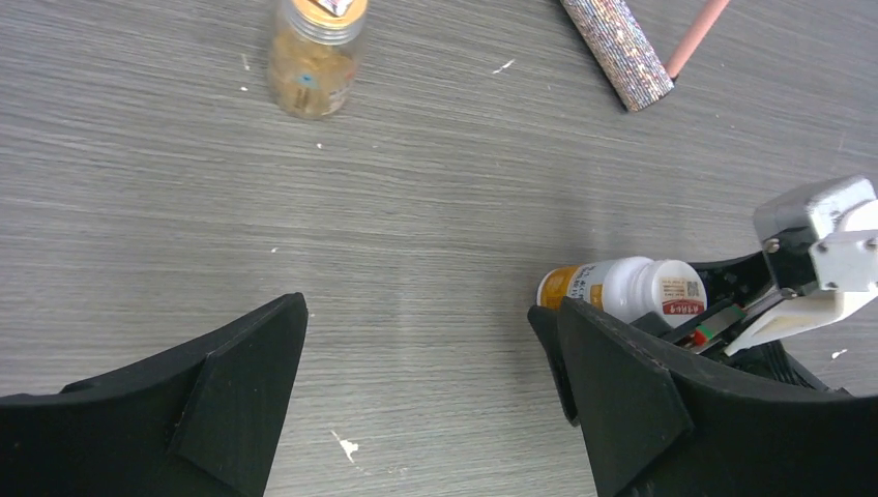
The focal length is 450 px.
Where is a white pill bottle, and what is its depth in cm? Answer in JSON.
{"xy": [632, 287], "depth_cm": 24.8}
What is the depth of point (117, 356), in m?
0.23
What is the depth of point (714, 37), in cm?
44.5
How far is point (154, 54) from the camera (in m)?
0.26
